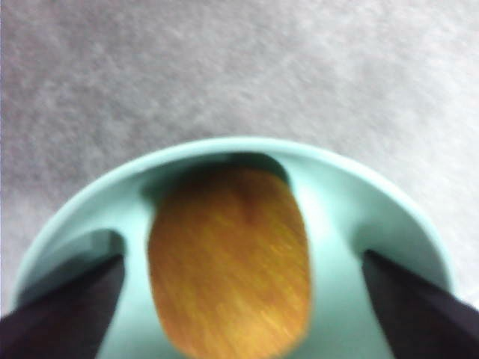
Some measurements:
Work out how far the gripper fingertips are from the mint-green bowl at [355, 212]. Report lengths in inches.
~1.6 inches

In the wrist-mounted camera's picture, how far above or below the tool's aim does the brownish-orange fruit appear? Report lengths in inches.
up: 0.7 inches

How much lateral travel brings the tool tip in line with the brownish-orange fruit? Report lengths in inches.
left: 0.2 inches

